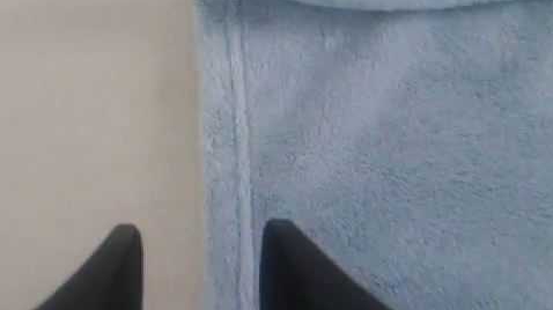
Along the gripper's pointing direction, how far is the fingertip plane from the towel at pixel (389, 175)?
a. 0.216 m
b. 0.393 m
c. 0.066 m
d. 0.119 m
d. 0.119 m
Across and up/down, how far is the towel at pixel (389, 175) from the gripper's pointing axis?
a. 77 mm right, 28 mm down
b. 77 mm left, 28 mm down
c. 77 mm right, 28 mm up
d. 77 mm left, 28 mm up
a. 77 mm right, 28 mm down
